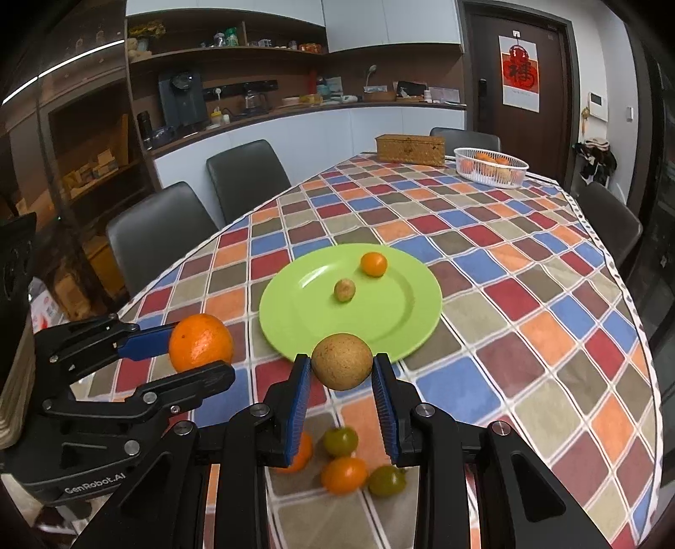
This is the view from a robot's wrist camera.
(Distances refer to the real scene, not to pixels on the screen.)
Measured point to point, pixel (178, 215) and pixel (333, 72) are 78.4 inches apart.
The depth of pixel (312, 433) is 8.0 inches.
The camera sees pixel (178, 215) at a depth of 29.4 inches.
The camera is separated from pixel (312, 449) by 7.5 inches.
